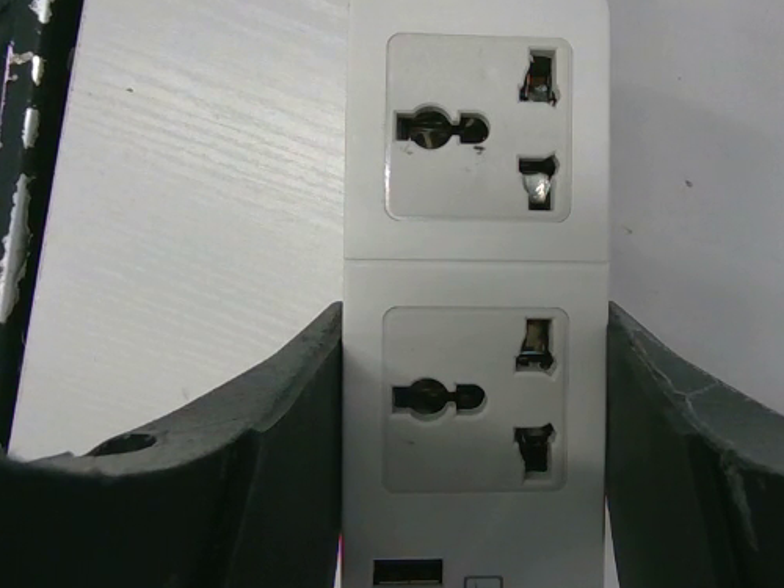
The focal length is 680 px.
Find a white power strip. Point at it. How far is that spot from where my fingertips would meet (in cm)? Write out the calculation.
Where the fingertips would meet: pixel (475, 314), depth ~ 15.0 cm
White power strip: pixel (479, 39), depth ~ 12.3 cm
Ahead = object depth - fingertip depth = 12.3 - 15.0 = -2.7 cm
Right of the fingertips ~ 0.1 cm
Down from the fingertips ~ -5.2 cm
Straight-line distance = sqrt(ahead**2 + right**2 + down**2) = sqrt((-2.7)**2 + 0.1**2 + (-5.2)**2) = 5.9 cm
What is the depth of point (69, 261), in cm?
20.0
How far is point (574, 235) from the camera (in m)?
0.12
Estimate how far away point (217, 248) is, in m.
0.20
